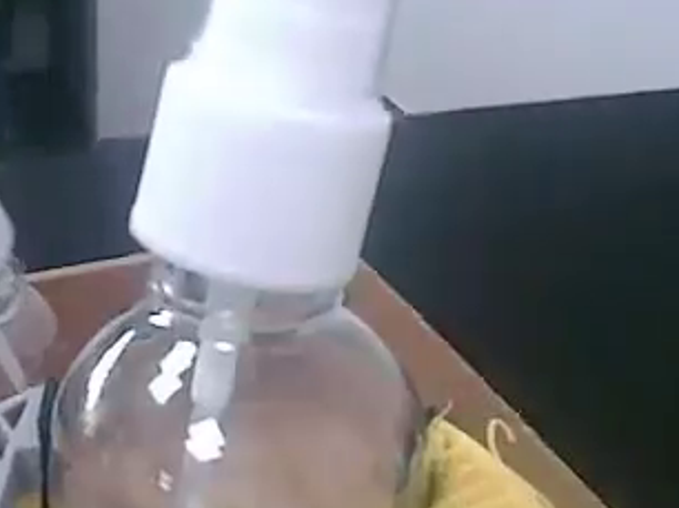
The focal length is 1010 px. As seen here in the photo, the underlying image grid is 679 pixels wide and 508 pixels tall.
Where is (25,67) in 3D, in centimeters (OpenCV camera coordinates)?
(-54.8, -32.8, 170.4)

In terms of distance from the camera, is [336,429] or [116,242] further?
[116,242]

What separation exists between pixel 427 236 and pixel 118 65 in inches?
53.34

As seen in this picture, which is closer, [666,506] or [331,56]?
[331,56]

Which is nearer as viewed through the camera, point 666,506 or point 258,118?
point 258,118

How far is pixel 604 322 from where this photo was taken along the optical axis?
0.42m

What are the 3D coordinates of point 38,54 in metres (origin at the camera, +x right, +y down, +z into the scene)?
(-0.524, -0.352, 1.706)

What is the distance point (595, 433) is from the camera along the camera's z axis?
365 mm

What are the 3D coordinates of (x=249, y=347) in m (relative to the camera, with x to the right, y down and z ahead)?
(-0.009, 0.009, 0.098)

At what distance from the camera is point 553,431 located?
0.36 metres

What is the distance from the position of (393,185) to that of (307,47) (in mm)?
422

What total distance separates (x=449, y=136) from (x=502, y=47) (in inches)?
23.27

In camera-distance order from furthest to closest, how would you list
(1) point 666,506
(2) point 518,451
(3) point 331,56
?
1. (1) point 666,506
2. (2) point 518,451
3. (3) point 331,56

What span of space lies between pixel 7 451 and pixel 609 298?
14.27 inches

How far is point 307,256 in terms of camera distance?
94mm

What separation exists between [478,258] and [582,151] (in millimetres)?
135

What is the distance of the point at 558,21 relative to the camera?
104.4cm

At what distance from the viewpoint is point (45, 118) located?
1.79 metres

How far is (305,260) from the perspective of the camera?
94mm

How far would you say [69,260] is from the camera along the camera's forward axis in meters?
0.41

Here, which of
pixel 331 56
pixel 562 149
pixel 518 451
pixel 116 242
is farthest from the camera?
pixel 562 149

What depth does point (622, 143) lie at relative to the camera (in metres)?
0.57
